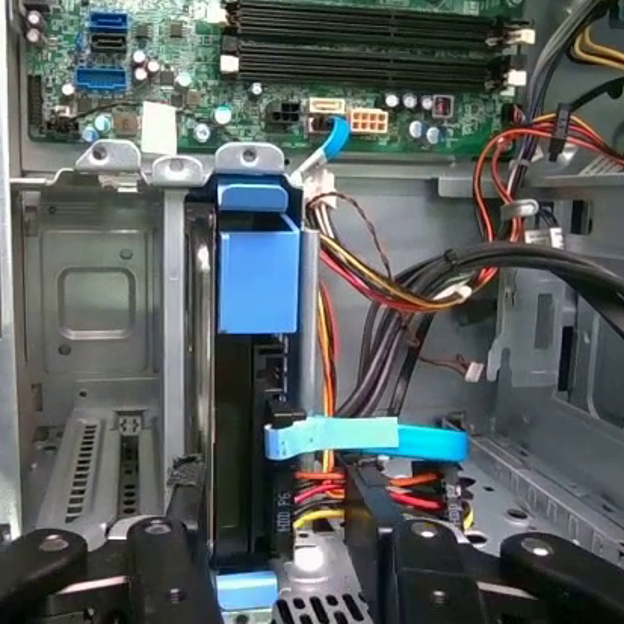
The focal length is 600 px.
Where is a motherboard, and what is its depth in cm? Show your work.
Location: (269, 18)
Edge pixels: (23, 27), (522, 27)
Size in the image = 522 − 23 = 499 px
Physical size ≈ 23.5 cm
Depth = focal length × physical size / size in the image = 600 × 23.5 / 499 = 28.3 cm
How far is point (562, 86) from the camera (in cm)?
32.3
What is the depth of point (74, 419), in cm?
29.4
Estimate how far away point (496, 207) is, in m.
0.314
